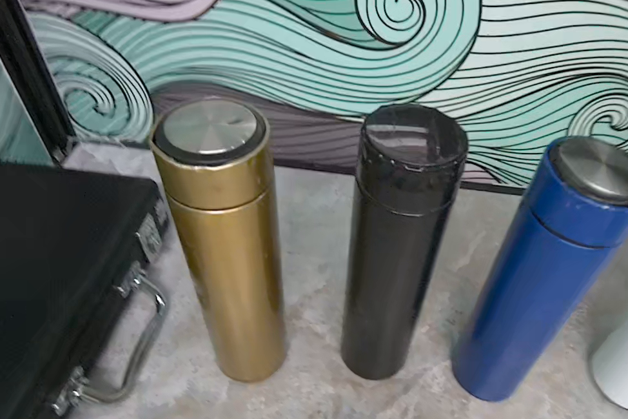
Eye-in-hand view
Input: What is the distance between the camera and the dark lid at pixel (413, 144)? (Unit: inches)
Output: Approximately 9.5 in.
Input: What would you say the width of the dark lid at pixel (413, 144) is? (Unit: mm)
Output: Approximately 58 mm.
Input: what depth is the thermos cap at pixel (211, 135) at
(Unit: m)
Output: Approximately 0.231 m.
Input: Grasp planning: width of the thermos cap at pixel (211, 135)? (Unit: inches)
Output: Approximately 2.2 in.
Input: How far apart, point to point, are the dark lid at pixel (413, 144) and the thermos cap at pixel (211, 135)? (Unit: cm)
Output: Approximately 10.9 cm.
